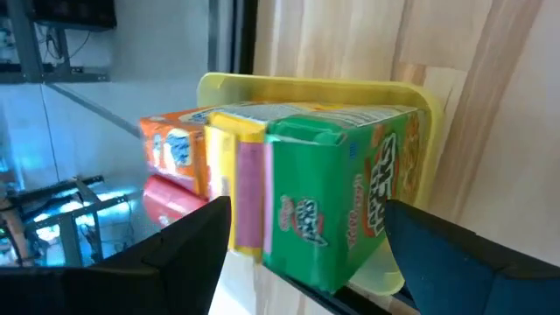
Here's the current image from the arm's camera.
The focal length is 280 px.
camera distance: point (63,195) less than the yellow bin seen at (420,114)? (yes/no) no
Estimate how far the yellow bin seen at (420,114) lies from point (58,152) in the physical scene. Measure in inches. roughly 190.4 inches
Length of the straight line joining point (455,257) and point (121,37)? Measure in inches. roughly 103.1 inches
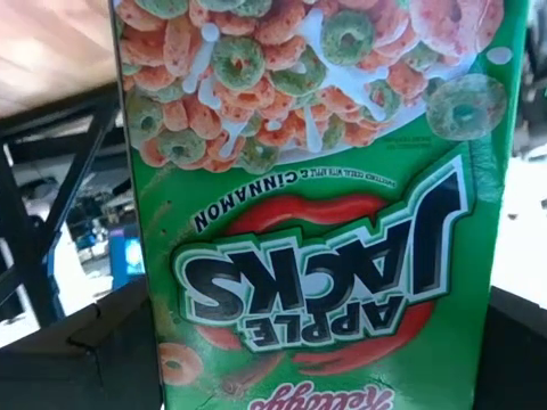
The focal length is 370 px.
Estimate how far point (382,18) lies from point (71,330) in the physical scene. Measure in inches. roughly 3.0 inches
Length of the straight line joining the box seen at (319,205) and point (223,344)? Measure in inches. roughly 1.4 inches
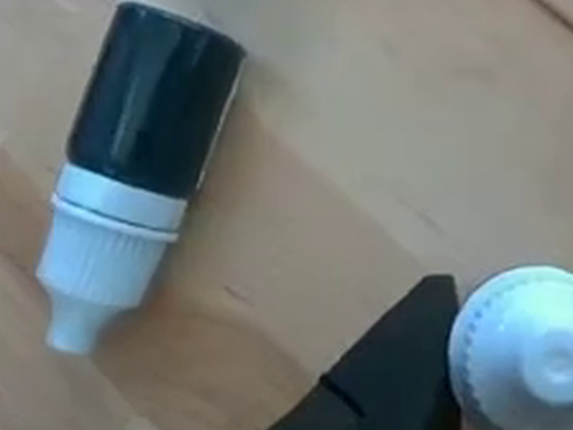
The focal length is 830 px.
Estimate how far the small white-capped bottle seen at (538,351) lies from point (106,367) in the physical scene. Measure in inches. roughly 3.0 inches
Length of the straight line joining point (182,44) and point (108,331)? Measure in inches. roughly 1.8 inches
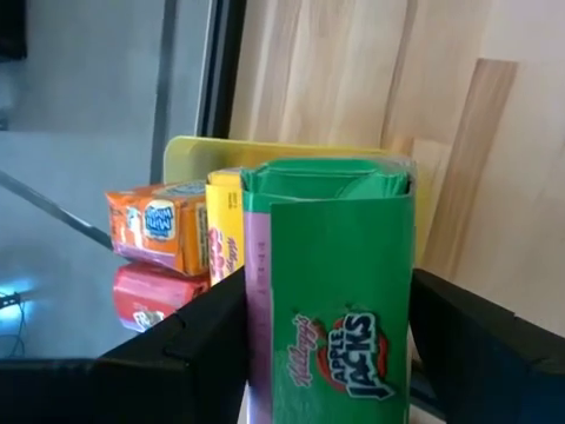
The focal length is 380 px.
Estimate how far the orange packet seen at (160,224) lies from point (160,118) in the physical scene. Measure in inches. roughly 62.2 inches
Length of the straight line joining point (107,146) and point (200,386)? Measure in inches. roughly 80.5 inches
